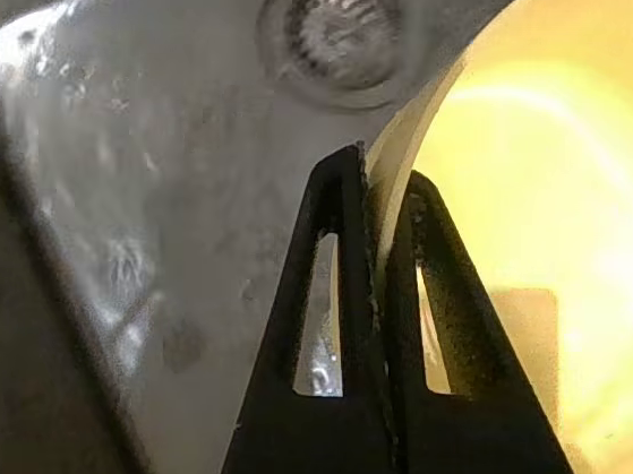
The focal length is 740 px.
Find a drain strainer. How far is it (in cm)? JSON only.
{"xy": [330, 13], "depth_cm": 42.7}
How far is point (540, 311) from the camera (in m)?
0.163
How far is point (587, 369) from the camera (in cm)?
16.4
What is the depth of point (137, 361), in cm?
38.2
